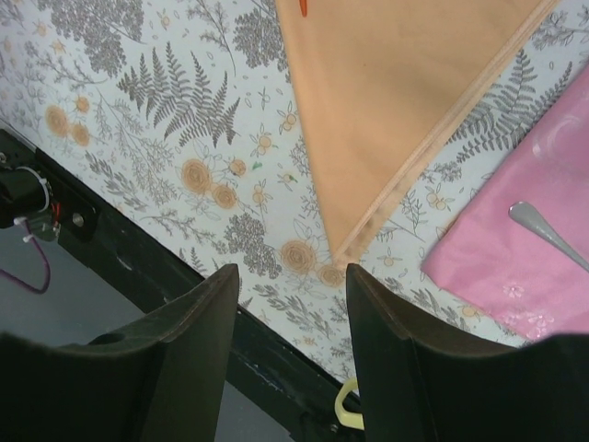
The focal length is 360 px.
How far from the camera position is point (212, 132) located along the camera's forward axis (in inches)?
15.14

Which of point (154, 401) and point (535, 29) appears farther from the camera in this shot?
point (535, 29)

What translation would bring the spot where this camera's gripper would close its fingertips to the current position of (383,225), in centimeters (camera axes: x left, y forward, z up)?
(-8.7, 20.2, 1.9)

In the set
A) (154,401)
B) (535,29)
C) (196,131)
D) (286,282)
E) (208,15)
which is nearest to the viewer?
(154,401)

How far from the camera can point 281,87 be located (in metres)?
0.341

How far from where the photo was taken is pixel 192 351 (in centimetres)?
8.3

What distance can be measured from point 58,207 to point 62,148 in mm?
86

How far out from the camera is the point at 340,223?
0.357 meters

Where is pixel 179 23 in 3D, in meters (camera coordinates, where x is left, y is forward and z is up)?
(0.114, 0.356, 0.200)

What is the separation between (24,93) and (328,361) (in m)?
0.519

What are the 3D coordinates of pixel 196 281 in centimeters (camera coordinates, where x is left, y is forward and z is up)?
(12.8, 46.9, -7.3)

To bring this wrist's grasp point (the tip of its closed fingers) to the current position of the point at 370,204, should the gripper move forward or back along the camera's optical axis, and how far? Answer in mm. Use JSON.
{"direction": "forward", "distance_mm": 195}

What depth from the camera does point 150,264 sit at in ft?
1.610

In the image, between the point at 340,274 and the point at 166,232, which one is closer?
the point at 340,274

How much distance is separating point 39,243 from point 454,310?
0.605 m

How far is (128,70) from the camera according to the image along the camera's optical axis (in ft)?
1.301

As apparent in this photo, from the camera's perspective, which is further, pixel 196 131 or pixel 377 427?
pixel 196 131

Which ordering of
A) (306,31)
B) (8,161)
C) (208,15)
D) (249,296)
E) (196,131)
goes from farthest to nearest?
(8,161) > (249,296) > (196,131) > (208,15) > (306,31)

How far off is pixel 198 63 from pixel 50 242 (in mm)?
393

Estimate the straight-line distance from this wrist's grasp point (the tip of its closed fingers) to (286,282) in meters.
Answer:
0.271

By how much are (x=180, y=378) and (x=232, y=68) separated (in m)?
0.335

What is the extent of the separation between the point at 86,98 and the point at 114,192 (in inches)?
4.62

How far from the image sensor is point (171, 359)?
69 millimetres

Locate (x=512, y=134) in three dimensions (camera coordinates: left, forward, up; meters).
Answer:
(-0.174, 0.286, 0.072)

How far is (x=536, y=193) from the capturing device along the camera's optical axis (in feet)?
0.948

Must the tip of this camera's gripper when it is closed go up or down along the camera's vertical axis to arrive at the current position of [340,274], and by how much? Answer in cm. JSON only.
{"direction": "down", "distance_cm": 3.4}

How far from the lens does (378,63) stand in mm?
302
